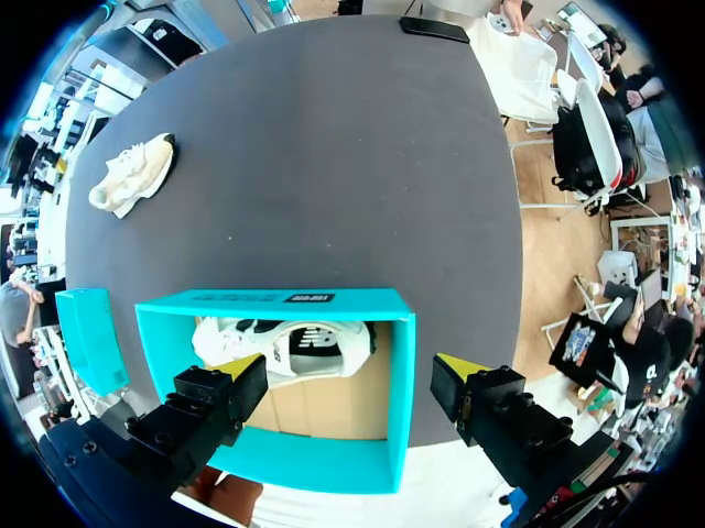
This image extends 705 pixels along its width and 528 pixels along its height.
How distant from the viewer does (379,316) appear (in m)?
0.203

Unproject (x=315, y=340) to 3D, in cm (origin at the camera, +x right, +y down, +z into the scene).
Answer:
(-4.7, 9.6, 30.4)

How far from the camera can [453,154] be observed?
31.8 cm

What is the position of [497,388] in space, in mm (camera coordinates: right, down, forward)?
(50, 41, 60)

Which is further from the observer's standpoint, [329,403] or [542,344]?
[542,344]

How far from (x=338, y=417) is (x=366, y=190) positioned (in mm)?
383

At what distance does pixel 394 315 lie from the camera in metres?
0.202

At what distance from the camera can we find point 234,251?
35.3 centimetres

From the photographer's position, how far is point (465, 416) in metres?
0.068

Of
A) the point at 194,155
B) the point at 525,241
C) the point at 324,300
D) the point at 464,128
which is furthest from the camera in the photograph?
the point at 525,241

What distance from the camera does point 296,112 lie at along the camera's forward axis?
1.081 feet

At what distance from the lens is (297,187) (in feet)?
1.111

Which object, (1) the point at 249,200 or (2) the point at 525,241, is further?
(2) the point at 525,241

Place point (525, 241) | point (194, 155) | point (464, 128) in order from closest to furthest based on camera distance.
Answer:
1. point (464, 128)
2. point (194, 155)
3. point (525, 241)

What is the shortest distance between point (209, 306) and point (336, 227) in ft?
0.677

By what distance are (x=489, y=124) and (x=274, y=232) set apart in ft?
1.396

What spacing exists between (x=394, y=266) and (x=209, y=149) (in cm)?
40.5

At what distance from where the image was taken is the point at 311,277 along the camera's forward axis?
0.346 metres

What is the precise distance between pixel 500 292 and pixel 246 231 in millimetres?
430

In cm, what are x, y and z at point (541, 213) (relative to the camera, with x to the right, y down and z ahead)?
(113.4, -33.0, 101.1)

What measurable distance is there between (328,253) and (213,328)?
8.10 inches

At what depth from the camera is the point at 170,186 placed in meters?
0.355

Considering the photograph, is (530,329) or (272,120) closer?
(272,120)
